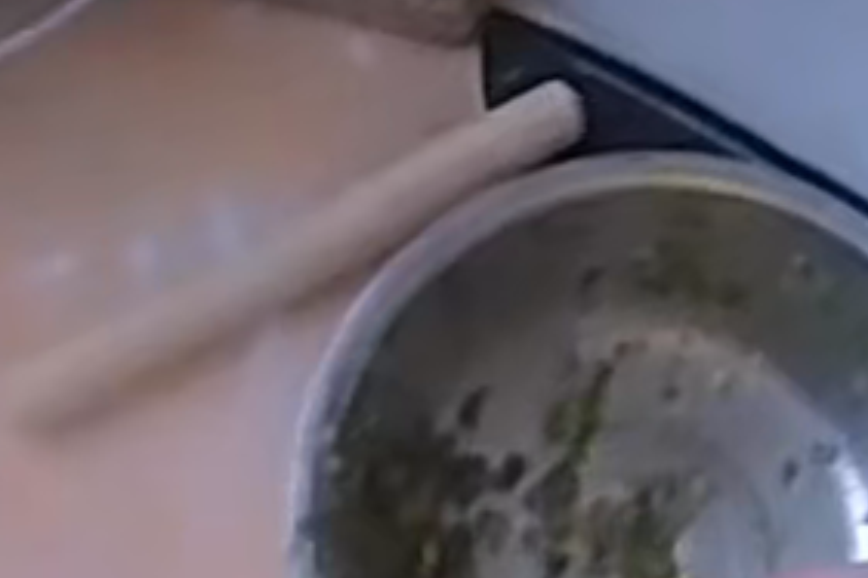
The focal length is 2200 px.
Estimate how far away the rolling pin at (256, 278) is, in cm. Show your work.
Edges: (6, 419), (584, 104)
Physical size ~ 22.5 cm
Size in pixels = sqrt((584 - 6)**2 + (419 - 104)**2) = 658 px
Distance from the camera = focal length * physical size / size in pixels = 2200 * 22.5 / 658 = 75.2 cm
